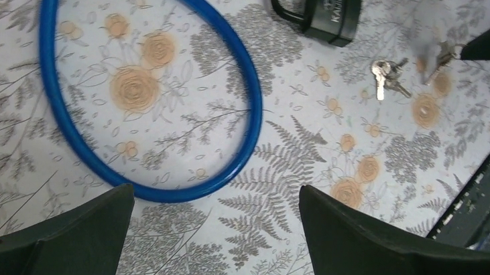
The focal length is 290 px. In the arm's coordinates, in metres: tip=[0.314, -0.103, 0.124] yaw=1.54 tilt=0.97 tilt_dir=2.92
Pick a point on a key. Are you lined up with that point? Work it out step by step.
Key: at (379, 66)
Where the gripper would land if lowered vertically: (184, 181)
Offset right in the image ≈ 0.214 m
Offset up in the image ≈ 0.126 m
Image right, in the arm's axes = (cos(yaw), sin(yaw)) = (cos(1.54), sin(1.54)) = (0.031, 1.000)
Image up, in the arm's axes = (-sin(yaw), cos(yaw)) = (-1.000, 0.031)
Move = offset right * image right + offset up * image up = 0.214 * (0.031, 1.000) + 0.126 * (-1.000, 0.031) = (-0.119, 0.218) m
Target = tip + move = (0.314, -0.103) + (-0.119, 0.218) = (0.195, 0.115) m
Distance to move = sqrt((-0.119)^2 + 0.218^2) = 0.248 m
Lined up (within 0.02 m)? 0.248 >= 0.02, so no
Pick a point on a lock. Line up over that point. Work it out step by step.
Lock: at (328, 19)
Where the gripper would land if lowered vertically: (184, 181)
Offset right in the image ≈ 0.130 m
Offset up in the image ≈ 0.153 m
Image right, in the arm's axes = (cos(yaw), sin(yaw)) = (cos(1.54), sin(1.54)) = (0.031, 1.000)
Image up, in the arm's axes = (-sin(yaw), cos(yaw)) = (-1.000, 0.031)
Move = offset right * image right + offset up * image up = 0.130 * (0.031, 1.000) + 0.153 * (-1.000, 0.031) = (-0.149, 0.135) m
Target = tip + move = (0.314, -0.103) + (-0.149, 0.135) = (0.165, 0.032) m
Distance to move = sqrt((-0.149)^2 + 0.135^2) = 0.201 m
Lined up before moving (within 0.02 m)? 0.201 >= 0.02, so no
